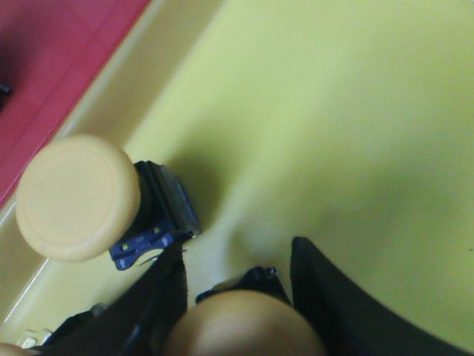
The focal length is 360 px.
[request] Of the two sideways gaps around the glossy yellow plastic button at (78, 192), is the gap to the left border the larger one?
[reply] no
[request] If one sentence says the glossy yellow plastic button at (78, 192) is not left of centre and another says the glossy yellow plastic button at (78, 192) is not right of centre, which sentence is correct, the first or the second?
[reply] the second
